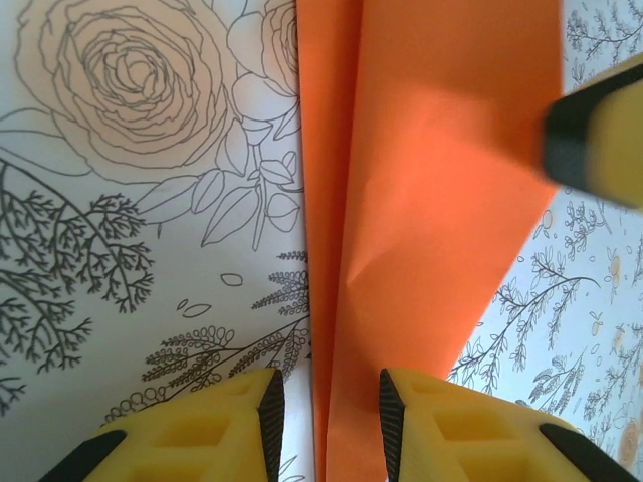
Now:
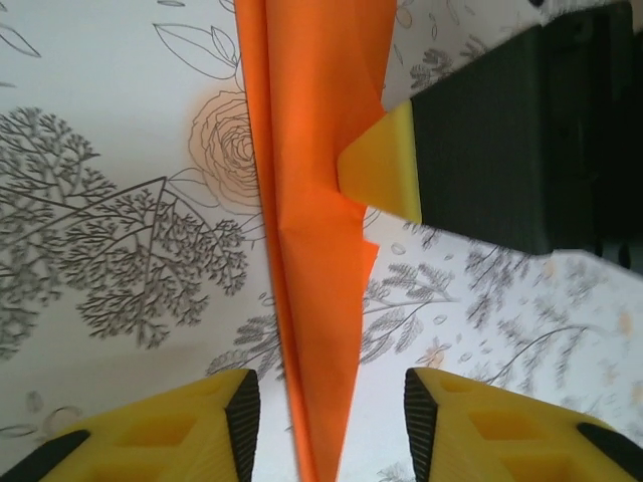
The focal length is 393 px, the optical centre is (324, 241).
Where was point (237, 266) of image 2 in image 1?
[136, 266]
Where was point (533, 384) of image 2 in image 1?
[526, 349]
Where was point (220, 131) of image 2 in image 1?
[77, 37]
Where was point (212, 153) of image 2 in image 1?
[66, 78]
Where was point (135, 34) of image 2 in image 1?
out of view
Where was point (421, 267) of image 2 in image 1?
hidden
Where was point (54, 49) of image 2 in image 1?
out of view
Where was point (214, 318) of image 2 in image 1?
[105, 350]
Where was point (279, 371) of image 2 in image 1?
hidden
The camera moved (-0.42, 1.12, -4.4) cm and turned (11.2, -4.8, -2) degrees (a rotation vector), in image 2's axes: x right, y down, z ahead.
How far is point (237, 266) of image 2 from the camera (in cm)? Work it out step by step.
Same point in image 1: (136, 266)
Lens distortion: small
With the camera's turn undone = (136, 266) rotated by (-11.2, 4.8, 2) degrees = (168, 337)
Disparity in y = 337 - 266 = 71 px
Pixels from centre = 337 - 241 = 96 px
Depth = (focal length * move down - pixels from centre * move ahead) / disparity = (393 * 1.12 - 96 * (-4.4)) / 71 = (440.16 - (-422.4)) / 71 = 862.56 / 71 = 12.1 cm
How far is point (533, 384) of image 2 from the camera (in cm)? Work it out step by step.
Same point in image 1: (526, 349)
Lens distortion: small
With the camera's turn undone = (526, 349) rotated by (-11.2, 4.8, 2) degrees = (583, 455)
Disparity in y = 455 - 384 = 71 px
Pixels from centre = 455 - 241 = 214 px
Depth = (focal length * move down - pixels from centre * move ahead) / disparity = (393 * 1.12 - 214 * (-4.4)) / 71 = (440.16 - (-941.6)) / 71 = 1381.76 / 71 = 19.5 cm
